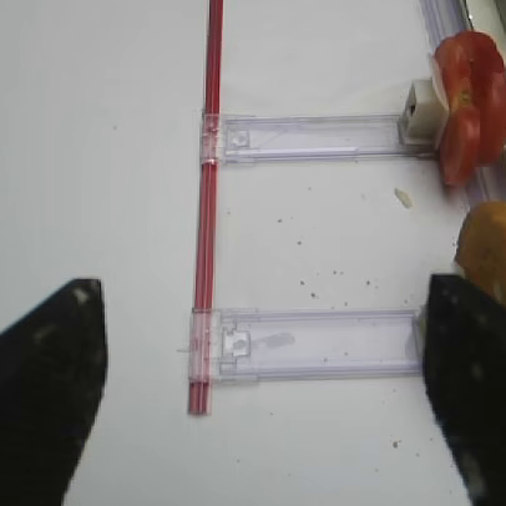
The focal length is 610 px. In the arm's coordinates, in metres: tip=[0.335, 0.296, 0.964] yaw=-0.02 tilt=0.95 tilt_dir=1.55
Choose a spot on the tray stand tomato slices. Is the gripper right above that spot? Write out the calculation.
Tray stand tomato slices: at (472, 102)
Where the gripper would land: (258, 473)
Error right in the image ≈ 0.123 m
Error up in the image ≈ 0.185 m
Image right, in the arm's axes = (cos(yaw), sin(yaw)) = (cos(-0.02), sin(-0.02)) = (1.000, -0.020)
Image up, in the arm's axes = (-sin(yaw), cos(yaw)) = (0.020, 1.000)
Move = error right × image right + error up × image up = 0.123 × (1.000, -0.020) + 0.185 × (0.020, 1.000) = (0.127, 0.183) m
Goal = tip + move = (0.335, 0.296) + (0.127, 0.183) = (0.462, 0.479) m
Length of the move = √(0.127² + 0.183²) = 0.223 m
Lined up (within 0.02 m)? 0.223 ≥ 0.02, so no
